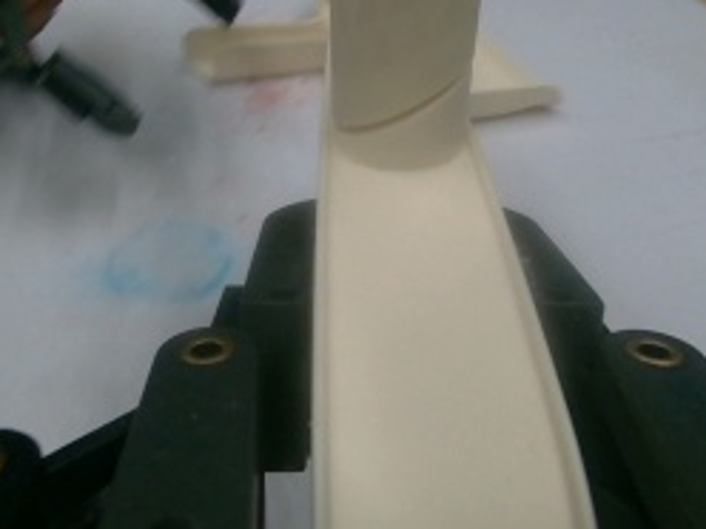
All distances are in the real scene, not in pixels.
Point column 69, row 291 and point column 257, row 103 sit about fifteen centimetres from each other.
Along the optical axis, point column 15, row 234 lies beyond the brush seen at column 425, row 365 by seventeen centimetres.
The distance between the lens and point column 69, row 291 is twenty-three centimetres.
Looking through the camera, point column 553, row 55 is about thirty-seven centimetres away.
